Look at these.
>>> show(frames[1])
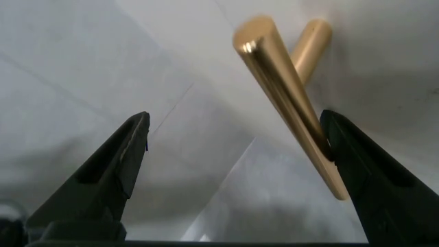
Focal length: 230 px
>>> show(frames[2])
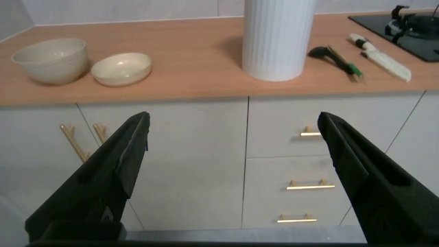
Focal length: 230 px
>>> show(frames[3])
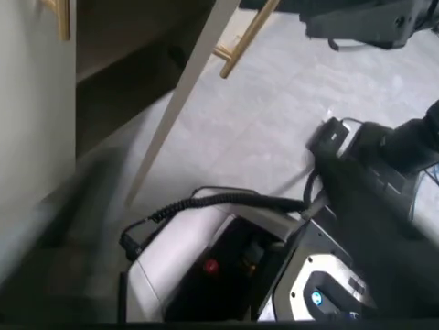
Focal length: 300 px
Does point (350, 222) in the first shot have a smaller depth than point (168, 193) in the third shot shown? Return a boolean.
true
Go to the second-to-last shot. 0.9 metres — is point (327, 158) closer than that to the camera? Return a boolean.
true
